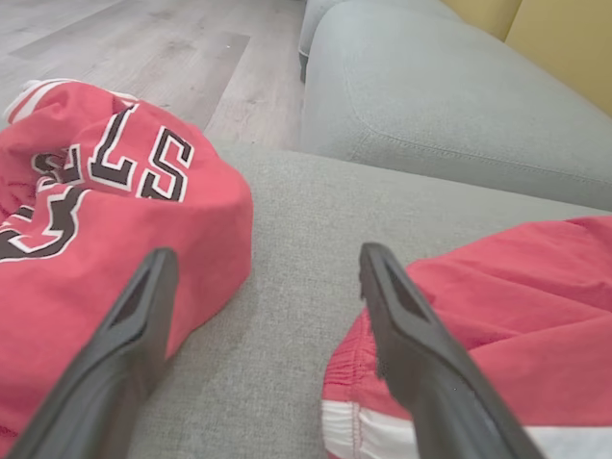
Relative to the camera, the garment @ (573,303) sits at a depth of 23.4 cm.
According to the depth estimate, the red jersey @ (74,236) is 19.0 cm from the camera.
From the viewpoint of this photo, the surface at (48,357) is 15.2 cm away.
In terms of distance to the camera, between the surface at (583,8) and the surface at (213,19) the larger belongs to the surface at (213,19).
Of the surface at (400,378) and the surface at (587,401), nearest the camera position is the surface at (400,378).
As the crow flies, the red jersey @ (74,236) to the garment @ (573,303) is 23.1 cm.
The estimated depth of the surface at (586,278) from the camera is 26.6 cm.
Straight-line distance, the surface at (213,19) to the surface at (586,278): 258.6 cm.
